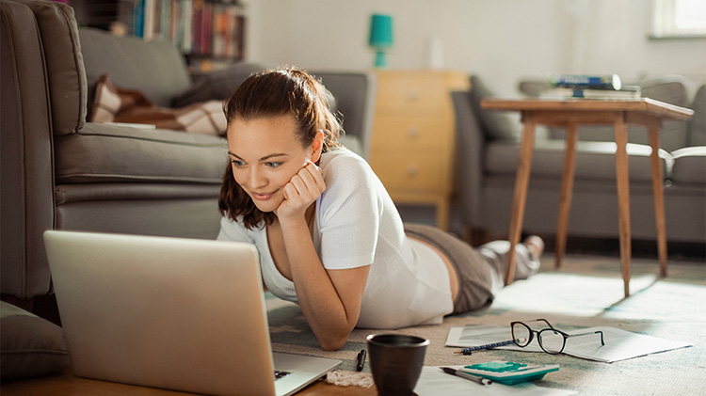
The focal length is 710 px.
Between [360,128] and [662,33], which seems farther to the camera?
[662,33]

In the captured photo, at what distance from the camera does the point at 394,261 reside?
1.44 meters

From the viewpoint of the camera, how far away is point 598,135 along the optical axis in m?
3.38

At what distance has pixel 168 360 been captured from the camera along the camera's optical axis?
1022mm

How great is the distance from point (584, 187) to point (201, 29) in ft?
7.66

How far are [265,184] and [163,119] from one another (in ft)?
3.85

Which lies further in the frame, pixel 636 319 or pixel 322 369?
pixel 636 319

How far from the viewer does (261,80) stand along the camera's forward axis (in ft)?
3.98

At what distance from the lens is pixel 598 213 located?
304cm

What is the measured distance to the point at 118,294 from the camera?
993mm

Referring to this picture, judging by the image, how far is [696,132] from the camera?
302 cm

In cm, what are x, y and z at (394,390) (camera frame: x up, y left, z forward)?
(-26, -6, 96)

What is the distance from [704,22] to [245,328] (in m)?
3.80

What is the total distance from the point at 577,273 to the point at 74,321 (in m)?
1.92

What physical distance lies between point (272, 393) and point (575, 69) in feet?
11.8

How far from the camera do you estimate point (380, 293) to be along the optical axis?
1.44m

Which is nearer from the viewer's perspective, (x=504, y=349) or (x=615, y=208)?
(x=504, y=349)

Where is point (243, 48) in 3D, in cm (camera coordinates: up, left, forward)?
(95, 70, 452)

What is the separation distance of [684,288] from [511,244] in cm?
55

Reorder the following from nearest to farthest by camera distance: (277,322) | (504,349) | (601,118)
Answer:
(504,349), (277,322), (601,118)

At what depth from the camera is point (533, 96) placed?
11.9ft

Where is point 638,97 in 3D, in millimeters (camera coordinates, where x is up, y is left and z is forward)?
(307, -872, 2170)

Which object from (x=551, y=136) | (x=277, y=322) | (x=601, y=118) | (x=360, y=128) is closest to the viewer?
(x=277, y=322)
